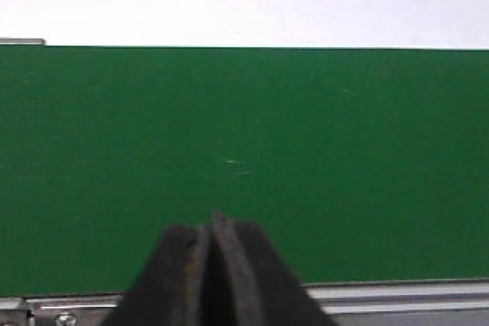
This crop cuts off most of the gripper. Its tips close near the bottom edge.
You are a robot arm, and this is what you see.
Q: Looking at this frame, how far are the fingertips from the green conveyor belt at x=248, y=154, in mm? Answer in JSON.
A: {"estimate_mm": 233}
